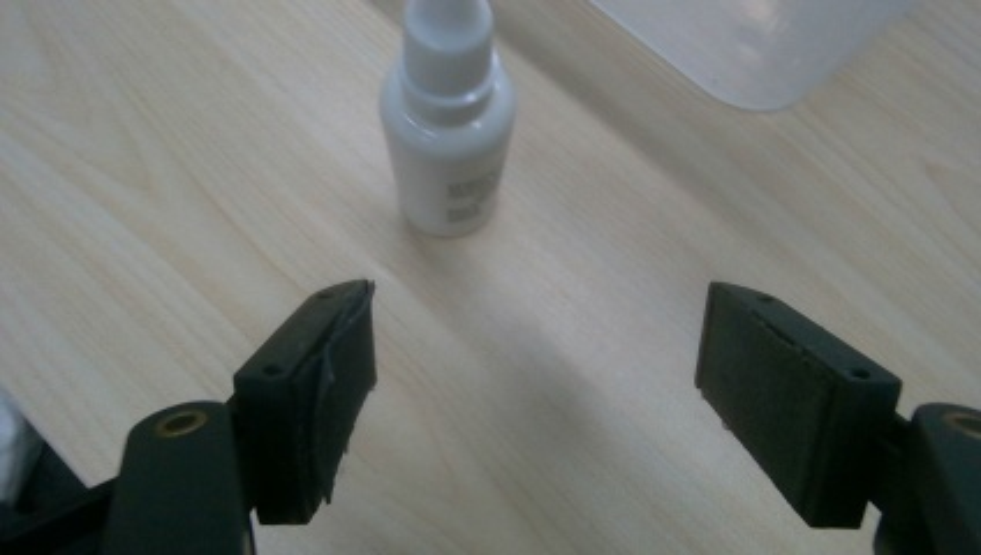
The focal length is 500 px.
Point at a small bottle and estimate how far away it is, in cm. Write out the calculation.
Pixel: (447, 119)
Edge pixels: (380, 119), (514, 119)
Size in the image = 514 - 380 = 134 px
Physical size ≈ 2.9 cm
Distance = focal length * physical size / size in the image = 500 * 2.9 / 134 = 10.8 cm
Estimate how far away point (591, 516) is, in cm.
13.9
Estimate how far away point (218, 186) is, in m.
0.155
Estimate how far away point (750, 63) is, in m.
0.182
